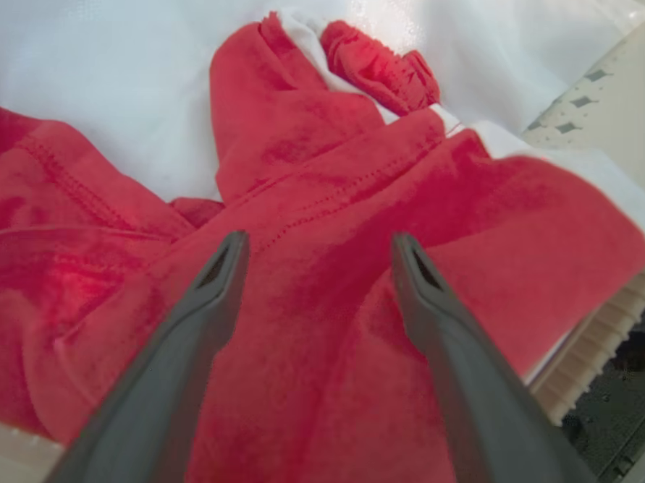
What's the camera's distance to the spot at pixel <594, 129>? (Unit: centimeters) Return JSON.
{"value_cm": 14}
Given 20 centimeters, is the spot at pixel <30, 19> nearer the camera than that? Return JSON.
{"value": true}
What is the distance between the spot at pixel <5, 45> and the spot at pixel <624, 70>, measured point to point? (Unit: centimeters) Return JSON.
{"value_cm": 23}
